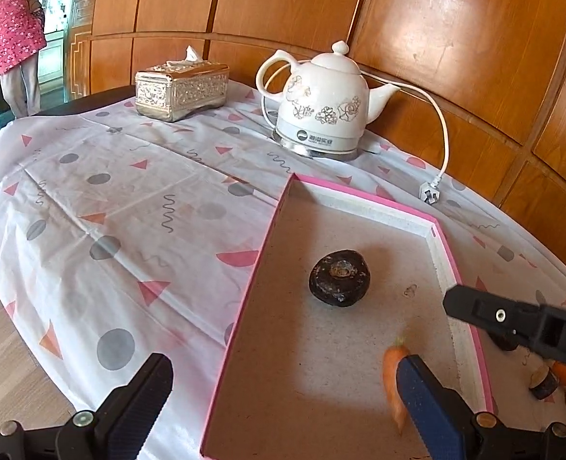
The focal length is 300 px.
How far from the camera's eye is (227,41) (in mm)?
636

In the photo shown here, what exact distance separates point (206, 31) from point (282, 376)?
2.652 ft

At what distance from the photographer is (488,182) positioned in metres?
0.468

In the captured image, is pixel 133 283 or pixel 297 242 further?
pixel 297 242

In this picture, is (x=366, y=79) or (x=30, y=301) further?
(x=366, y=79)

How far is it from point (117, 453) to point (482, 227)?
1.791ft

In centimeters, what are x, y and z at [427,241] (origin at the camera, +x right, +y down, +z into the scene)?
(17.6, 1.0, 33.3)

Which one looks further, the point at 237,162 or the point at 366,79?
the point at 366,79

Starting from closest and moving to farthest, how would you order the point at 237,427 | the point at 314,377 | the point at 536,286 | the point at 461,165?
the point at 237,427 → the point at 314,377 → the point at 536,286 → the point at 461,165

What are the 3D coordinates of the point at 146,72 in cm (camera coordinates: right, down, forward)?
(-26.0, -31.7, 47.9)

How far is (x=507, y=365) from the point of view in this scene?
216mm

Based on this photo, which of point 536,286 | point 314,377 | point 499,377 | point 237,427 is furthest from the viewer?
point 536,286

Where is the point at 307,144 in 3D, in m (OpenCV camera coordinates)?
(0.039, -0.138, 0.464)

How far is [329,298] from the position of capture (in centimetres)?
21.8

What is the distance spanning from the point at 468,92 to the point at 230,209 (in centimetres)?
46.4

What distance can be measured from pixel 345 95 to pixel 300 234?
0.840 ft

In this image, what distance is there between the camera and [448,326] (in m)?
0.236

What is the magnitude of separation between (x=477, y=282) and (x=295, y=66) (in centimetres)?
42.0

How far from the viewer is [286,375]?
175mm

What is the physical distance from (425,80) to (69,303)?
606mm

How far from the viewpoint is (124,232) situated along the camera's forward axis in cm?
25.4

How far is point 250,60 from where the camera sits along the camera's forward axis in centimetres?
63.4

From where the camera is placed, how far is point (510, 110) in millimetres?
384
